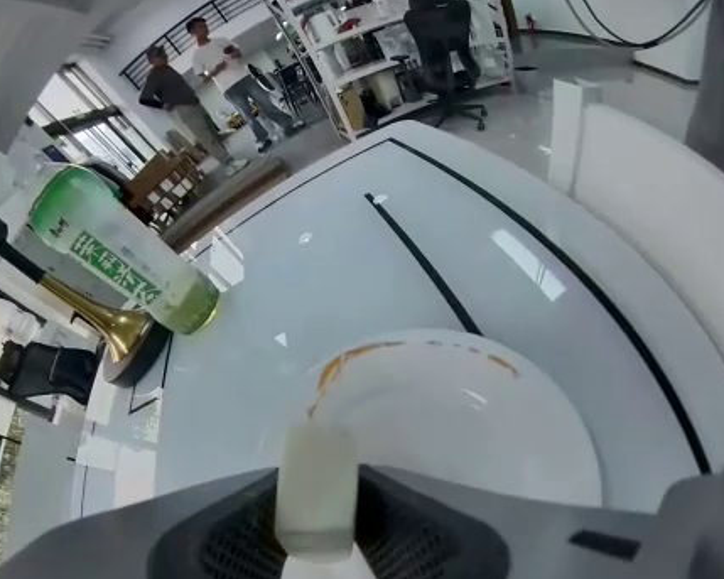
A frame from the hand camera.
The depth of the point at column 341, row 223 is 0.25 m.
Comparing how far the point at column 319, row 216 and the point at column 167, row 183 are from the camera, the farther is the point at column 167, row 183.
Looking at the point at column 93, row 286 and the point at column 161, row 162, the one further back is the point at column 161, row 162.
In this image, the depth of the point at column 488, row 176 is roughly 0.23 m.
Measured in 3D, the distance from the point at column 159, row 189 to the point at column 488, row 176 is 4.12 m.
The image puts the point at column 159, row 189 at a depth of 2.86 m.
